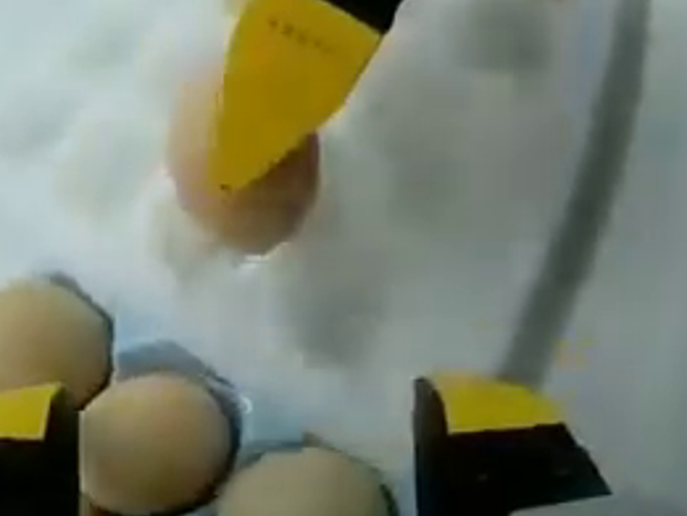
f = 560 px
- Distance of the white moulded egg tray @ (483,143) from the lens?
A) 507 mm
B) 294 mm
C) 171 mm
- C
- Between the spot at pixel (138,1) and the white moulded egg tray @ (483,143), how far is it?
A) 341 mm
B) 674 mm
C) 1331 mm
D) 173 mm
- D
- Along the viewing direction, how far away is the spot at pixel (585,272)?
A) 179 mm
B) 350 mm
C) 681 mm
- A
